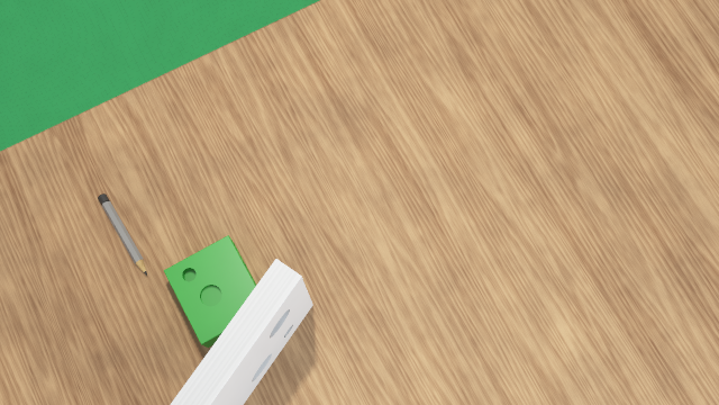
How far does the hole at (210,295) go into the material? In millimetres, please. About 5 millimeters
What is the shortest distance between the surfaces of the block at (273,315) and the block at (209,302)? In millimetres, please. About 5 millimeters
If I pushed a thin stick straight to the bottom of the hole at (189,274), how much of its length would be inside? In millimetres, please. About 9 millimeters
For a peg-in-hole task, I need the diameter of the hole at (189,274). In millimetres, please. About 12 millimeters
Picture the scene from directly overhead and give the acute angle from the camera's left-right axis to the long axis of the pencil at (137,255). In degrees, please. About 57°
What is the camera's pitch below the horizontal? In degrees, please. About 75°
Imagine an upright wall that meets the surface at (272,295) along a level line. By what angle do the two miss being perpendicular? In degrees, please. About 0°
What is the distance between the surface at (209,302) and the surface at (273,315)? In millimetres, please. About 146 millimeters
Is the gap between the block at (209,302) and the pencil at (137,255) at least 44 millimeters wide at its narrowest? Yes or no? No
